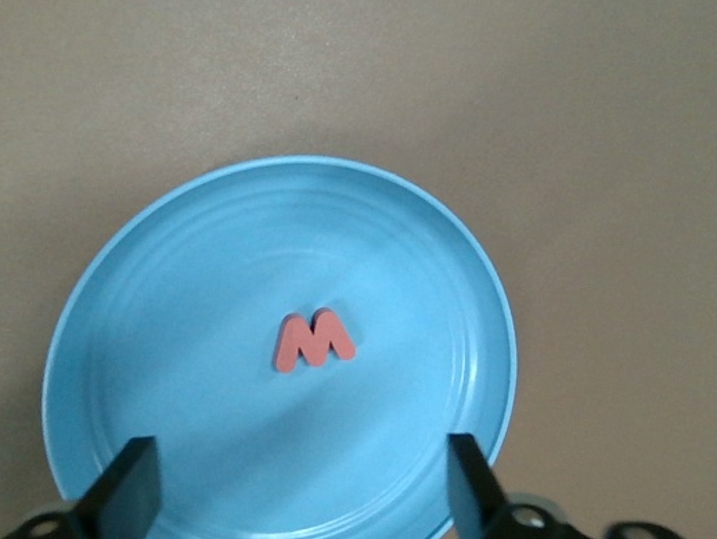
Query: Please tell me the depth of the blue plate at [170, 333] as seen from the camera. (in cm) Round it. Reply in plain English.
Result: Roughly 22 cm.
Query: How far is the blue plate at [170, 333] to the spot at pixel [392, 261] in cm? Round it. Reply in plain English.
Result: Just about 10 cm.
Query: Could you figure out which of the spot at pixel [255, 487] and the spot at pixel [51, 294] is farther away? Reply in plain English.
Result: the spot at pixel [255, 487]
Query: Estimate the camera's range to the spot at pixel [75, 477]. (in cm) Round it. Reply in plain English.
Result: It's roughly 20 cm from the lens.
